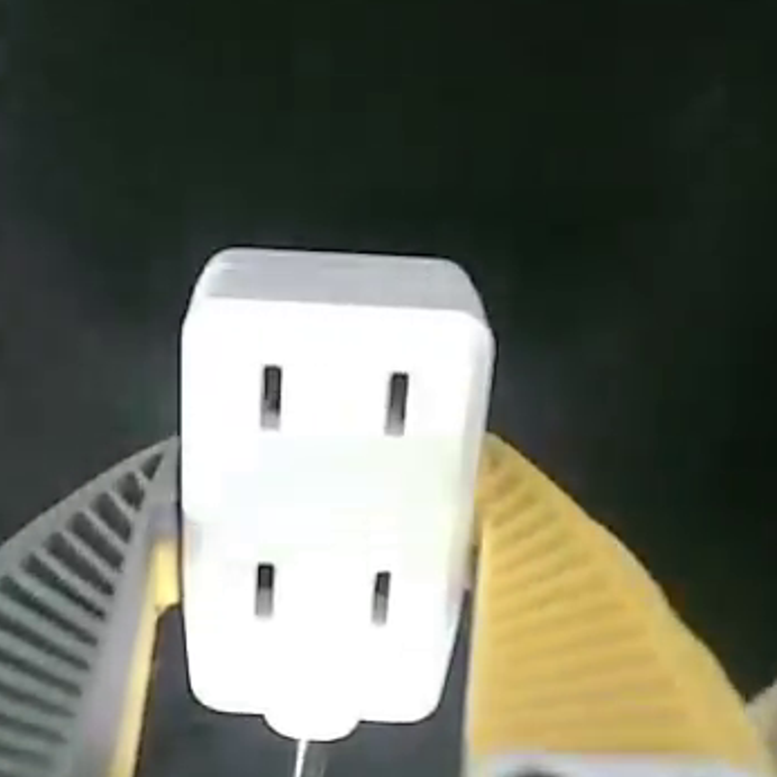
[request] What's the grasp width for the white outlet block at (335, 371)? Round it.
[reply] My estimate is 3 cm.
